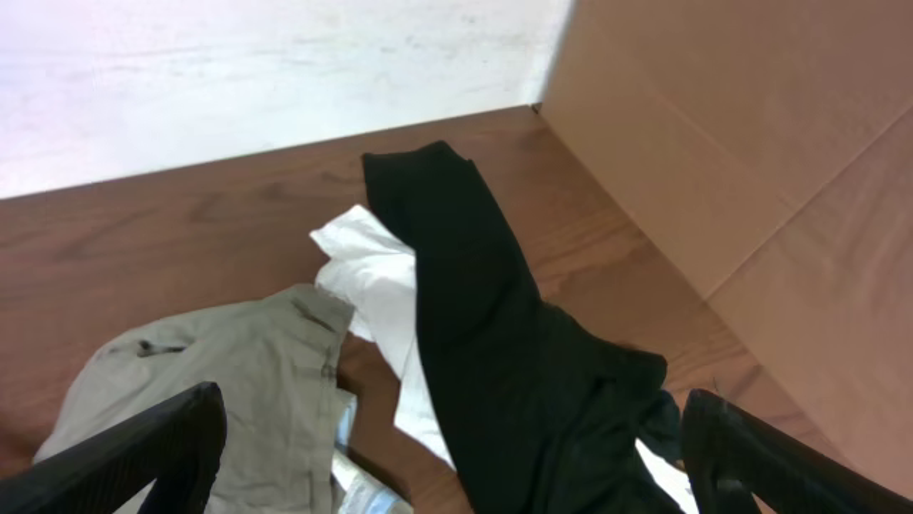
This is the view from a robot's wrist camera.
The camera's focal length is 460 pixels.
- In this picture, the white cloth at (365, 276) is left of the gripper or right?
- Left, no doubt.
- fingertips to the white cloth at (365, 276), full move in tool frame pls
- The TCP reaches the white cloth at (365, 276) after a tool-frame translation of 9.9 cm left, 16.6 cm down and 38.9 cm forward.
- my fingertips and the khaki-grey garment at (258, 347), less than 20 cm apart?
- No
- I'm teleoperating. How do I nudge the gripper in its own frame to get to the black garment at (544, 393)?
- The hand-frame displacement from the fingertips to the black garment at (544, 393) is 8.3 cm right, 22.3 cm down and 26.4 cm forward.
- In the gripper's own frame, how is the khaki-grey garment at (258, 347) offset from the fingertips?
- It's 18.0 cm left, 18.4 cm down and 27.9 cm forward in the gripper's frame.
